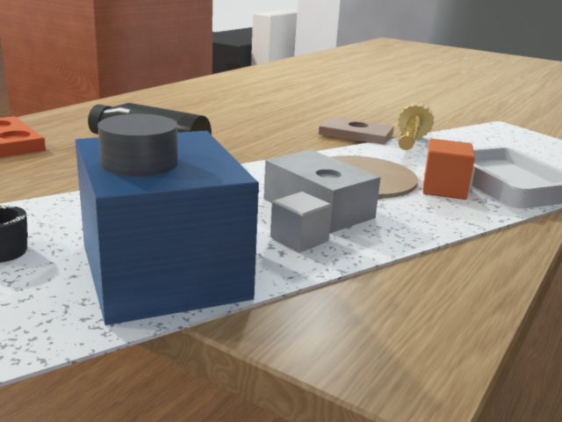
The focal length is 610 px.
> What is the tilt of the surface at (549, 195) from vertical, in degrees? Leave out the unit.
0
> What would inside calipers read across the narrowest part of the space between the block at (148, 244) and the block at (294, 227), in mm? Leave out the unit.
38
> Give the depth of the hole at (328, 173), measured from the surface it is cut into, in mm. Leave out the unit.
4
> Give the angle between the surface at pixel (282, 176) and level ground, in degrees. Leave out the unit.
90
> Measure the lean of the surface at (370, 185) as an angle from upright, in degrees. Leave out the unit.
1
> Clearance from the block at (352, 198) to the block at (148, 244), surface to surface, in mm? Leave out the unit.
70
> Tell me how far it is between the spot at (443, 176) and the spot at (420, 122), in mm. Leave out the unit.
153
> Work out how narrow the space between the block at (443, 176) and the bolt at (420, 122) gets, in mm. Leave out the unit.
44
